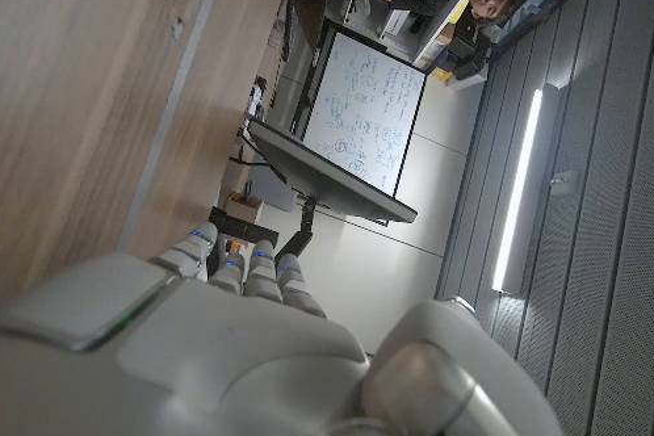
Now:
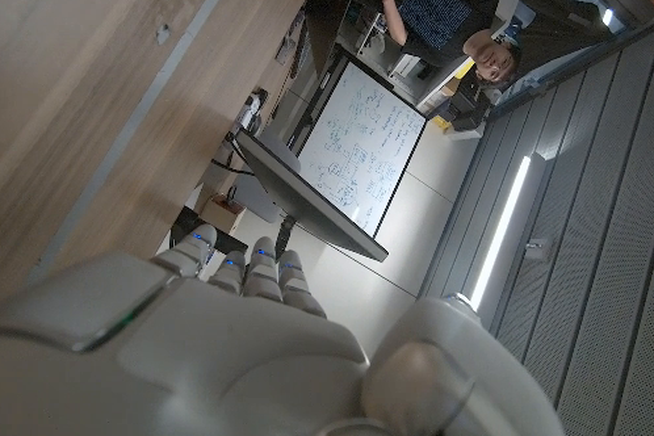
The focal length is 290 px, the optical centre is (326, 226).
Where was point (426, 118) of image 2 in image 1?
[425, 74]
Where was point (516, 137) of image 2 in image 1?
[523, 72]
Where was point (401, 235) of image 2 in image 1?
[418, 197]
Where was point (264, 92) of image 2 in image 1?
[263, 80]
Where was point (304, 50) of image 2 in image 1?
[292, 29]
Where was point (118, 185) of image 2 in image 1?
[159, 191]
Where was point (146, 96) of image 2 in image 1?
[171, 96]
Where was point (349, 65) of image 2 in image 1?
[338, 35]
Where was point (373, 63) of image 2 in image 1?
[362, 28]
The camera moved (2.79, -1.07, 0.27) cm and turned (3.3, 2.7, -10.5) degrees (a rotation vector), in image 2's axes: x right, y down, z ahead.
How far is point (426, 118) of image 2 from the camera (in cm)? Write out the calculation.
In image 1: (425, 74)
Lens distortion: small, but non-square pixels can throw off triangulation
Depth ~ 216.3 cm
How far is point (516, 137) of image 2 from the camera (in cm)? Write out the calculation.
In image 1: (523, 72)
Lens distortion: small, but non-square pixels can throw off triangulation
Depth ~ 212.0 cm
